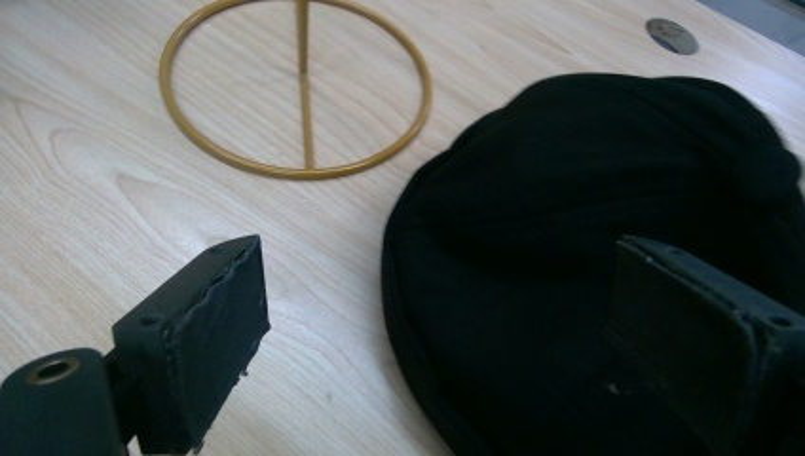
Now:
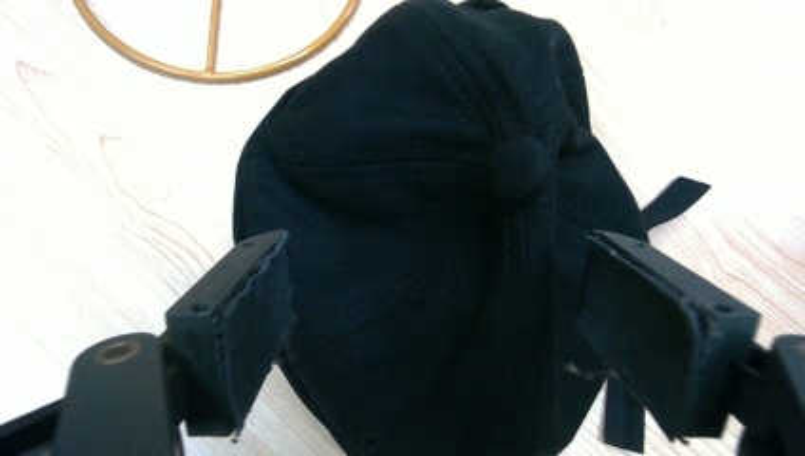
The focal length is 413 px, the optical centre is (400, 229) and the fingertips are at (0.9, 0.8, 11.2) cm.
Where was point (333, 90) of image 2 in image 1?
[507, 149]
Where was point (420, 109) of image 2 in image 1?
[615, 151]
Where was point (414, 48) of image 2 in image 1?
[594, 102]
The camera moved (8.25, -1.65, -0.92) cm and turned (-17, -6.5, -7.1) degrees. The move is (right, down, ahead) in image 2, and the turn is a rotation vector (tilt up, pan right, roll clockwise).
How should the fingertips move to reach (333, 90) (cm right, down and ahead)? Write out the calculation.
Match in image 1: (507, 149)
Lens distortion: small
Without the rotation = (507, 149) rotated by (17, 6.5, 7.1) degrees = (593, 23)
Shift in x = 593 - 333 = 260 px
Pixels from centre = 593 - 400 = 193 px
Depth = (focal length × move right - pixels from centre × move ahead) / shift = (413 × 8.25 - 193 × (-0.92)) / 260 = (3407.25 - (-177.56)) / 260 = 3584.81 / 260 = 13.8 cm
Right of the camera = (x - centre x) × depth / focal length = (333 - 400) × 13.8 / 413 = -2.2 cm
Down from the camera = (y - centre y) × depth / focal length = (90 - 229) × 13.8 / 413 = -4.6 cm
Offset = (right, down, depth) - fingertips = (-2.2, -4.6, 13.8) - (0.9, 0.8, 11.2) = (-3.1, -5.4, 2.6) cm
Would the fingertips close on that exact spot? no
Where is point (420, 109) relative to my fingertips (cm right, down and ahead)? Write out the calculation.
Match in image 1: (615, 151)
Lens distortion: small
Without the rotation = (615, 151) rotated by (17, 6.5, 7.1) degrees = (724, 38)
Shift in x = 724 - 420 = 304 px
Pixels from centre = 724 - 400 = 324 px
Depth = (focal length × move right - pixels from centre × move ahead) / shift = (413 × 8.25 - 324 × (-0.92)) / 304 = (3407.25 - (-298.08)) / 304 = 3705.33 / 304 = 12.2 cm
Right of the camera = (x - centre x) × depth / focal length = (420 - 400) × 12.2 / 413 = 0.6 cm
Down from the camera = (y - centre y) × depth / focal length = (109 - 229) × 12.2 / 413 = -3.5 cm
Offset = (right, down, depth) - fingertips = (0.6, -3.5, 12.2) - (0.9, 0.8, 11.2) = (-0.3, -4.3, 1.0) cm
Would the fingertips close on that exact spot? no
